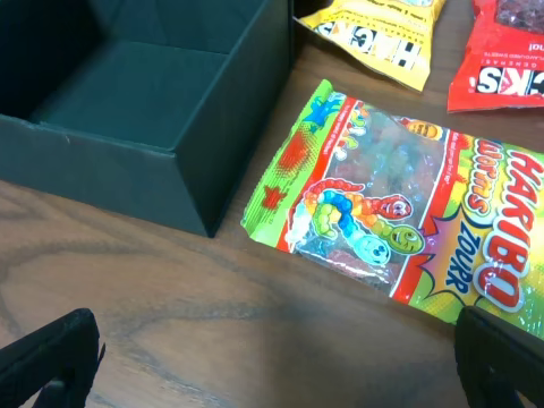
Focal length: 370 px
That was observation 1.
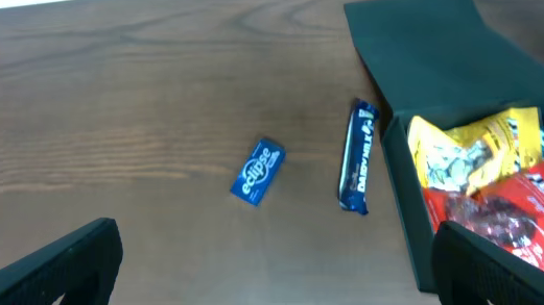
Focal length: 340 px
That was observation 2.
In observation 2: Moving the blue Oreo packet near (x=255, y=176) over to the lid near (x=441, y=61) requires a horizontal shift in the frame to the right.
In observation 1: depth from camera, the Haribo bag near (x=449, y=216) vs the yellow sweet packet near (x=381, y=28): closer
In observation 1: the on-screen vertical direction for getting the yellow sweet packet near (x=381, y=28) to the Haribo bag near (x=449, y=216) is down
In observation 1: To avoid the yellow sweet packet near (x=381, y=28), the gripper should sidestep left.
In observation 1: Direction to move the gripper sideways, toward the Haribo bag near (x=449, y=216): right.
